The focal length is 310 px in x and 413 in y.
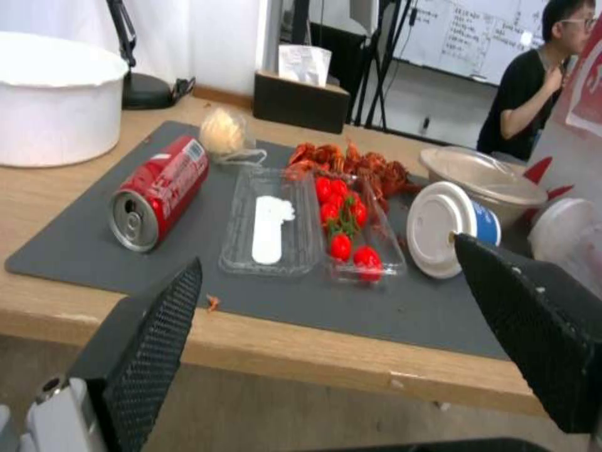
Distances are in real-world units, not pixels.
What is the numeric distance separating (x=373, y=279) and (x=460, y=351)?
10.7 centimetres

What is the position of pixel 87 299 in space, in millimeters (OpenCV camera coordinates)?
(-199, 48, 292)

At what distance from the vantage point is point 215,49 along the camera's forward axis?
2.531 ft

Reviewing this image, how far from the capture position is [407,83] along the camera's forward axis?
2845 millimetres

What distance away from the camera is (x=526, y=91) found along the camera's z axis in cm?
169.6

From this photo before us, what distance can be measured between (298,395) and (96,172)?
918 millimetres

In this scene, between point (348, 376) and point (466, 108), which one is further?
point (466, 108)

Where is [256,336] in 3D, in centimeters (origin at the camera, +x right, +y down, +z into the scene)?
(-4.0, 7.5, 29.6)

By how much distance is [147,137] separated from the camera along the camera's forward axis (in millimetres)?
553

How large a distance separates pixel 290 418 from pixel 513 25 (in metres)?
2.80

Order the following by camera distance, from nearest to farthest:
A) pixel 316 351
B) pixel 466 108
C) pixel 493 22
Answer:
pixel 316 351
pixel 493 22
pixel 466 108

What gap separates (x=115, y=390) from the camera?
2.91 inches

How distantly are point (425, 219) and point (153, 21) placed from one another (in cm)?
75.4

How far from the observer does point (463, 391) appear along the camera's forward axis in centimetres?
30.6

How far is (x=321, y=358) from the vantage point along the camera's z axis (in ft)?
0.96

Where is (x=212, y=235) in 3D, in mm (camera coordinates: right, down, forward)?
(-108, 3, 390)

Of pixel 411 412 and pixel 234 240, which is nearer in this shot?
pixel 234 240

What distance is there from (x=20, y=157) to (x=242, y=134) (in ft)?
1.00

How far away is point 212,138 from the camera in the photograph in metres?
0.52

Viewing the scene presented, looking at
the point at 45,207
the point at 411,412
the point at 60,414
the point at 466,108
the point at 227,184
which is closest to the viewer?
the point at 60,414

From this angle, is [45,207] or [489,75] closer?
[45,207]

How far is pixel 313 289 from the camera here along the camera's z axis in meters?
0.35
